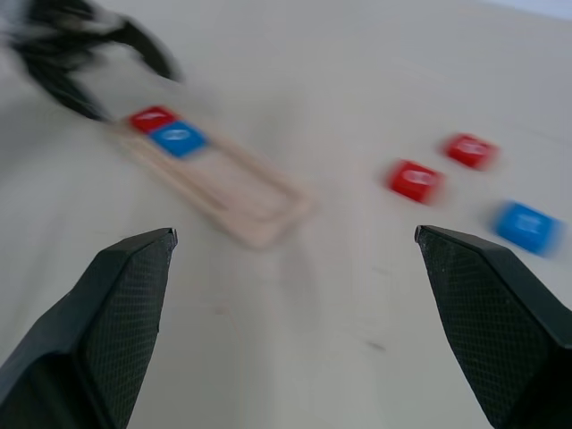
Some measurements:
Question: Estimate the camera's range to the surface at (346, 258). Measure in meters. Roughly is fine. Answer in JSON.
Answer: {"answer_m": 0.21}

Question: Quick one: how much further out is the surface at (304, 235) than the surface at (466, 332), in meters? Roughly is fine. Answer in JSON.
Answer: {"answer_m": 0.15}

Question: Which is nearest the camera out of the surface at (491, 168) and the surface at (261, 260)? Answer in JSON.
Answer: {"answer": "surface at (261, 260)"}

Question: Pick the nearer of the surface at (311, 249) and the surface at (49, 49). Answer in JSON.
Answer: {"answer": "surface at (311, 249)"}

Question: How far from the surface at (261, 260) is the surface at (311, 249), in meters? Roughly is fine. Answer in JSON.
Answer: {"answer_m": 0.03}

